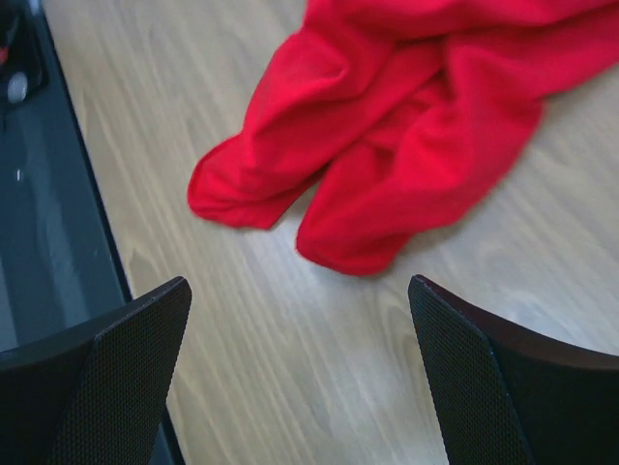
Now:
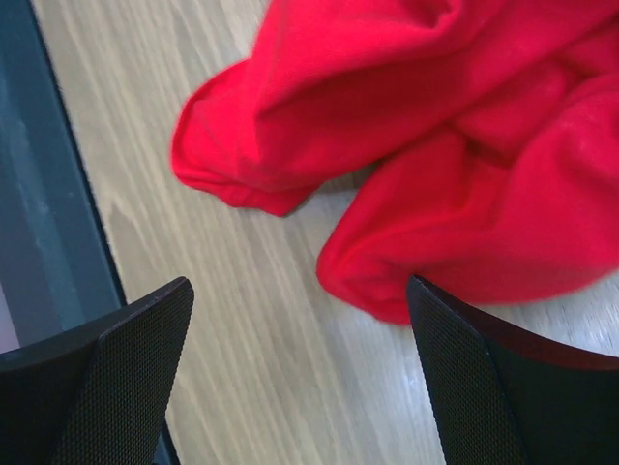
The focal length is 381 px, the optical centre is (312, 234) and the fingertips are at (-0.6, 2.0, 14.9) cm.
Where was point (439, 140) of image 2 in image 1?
[357, 151]
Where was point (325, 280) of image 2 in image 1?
[301, 251]
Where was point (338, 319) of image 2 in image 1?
[315, 293]
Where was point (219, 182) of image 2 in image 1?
[223, 208]
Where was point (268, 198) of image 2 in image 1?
[259, 212]
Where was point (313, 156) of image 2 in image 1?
[286, 160]
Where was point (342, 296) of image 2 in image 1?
[314, 259]
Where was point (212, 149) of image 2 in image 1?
[219, 182]
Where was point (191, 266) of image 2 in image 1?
[199, 284]
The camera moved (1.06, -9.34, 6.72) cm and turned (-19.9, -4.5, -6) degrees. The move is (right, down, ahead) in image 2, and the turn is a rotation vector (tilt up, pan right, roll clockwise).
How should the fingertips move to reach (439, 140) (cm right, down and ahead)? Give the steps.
Same point in image 1: (357, 151)
Lens distortion: small
Corrected for the turn = (357, 151) rotated by (19.9, 4.5, 6) degrees = (415, 0)
Disparity in y = 0 - 140 = -140 px
Pixels from centre = 0 - 234 = -234 px
Depth = (focal length × move down - pixels from centre × move ahead) / disparity = (381 × (-9.34) - (-234) × 6.72) / (-140) = (-3558.54 - (-1572.48)) / (-140) = -1986.06 / (-140) = 14.2 cm
Right of the camera = (x - centre x) × depth / focal length = (439 - 312) × 14.2 / 381 = 4.7 cm
Down from the camera = (y - centre y) × depth / focal length = (140 - 234) × 14.2 / 381 = -3.5 cm
From the fingertips = (right, down, depth) - fingertips = (4.7, -3.5, 14.2) - (-0.6, 2.0, 14.9) = (5.3, -5.5, -0.7) cm
Is that point where the fingertips would close? no
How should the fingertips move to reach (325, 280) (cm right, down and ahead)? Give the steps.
Same point in image 1: (301, 251)
Lens distortion: small
Corrected for the turn = (301, 251) rotated by (19.9, 4.5, 6) degrees = (337, 115)
Disparity in y = 115 - 280 = -165 px
Pixels from centre = 115 - 234 = -119 px
Depth = (focal length × move down - pixels from centre × move ahead) / disparity = (381 × (-9.34) - (-119) × 6.72) / (-165) = (-3558.54 - (-799.68)) / (-165) = -2758.86 / (-165) = 16.7 cm
Right of the camera = (x - centre x) × depth / focal length = (325 - 312) × 16.7 / 381 = 0.6 cm
Down from the camera = (y - centre y) × depth / focal length = (280 - 234) × 16.7 / 381 = 2.0 cm
From the fingertips = (right, down, depth) - fingertips = (0.6, 2.0, 16.7) - (-0.6, 2.0, 14.9) = (1.2, 0.0, 1.8) cm
Is that point where the fingertips would close? maybe
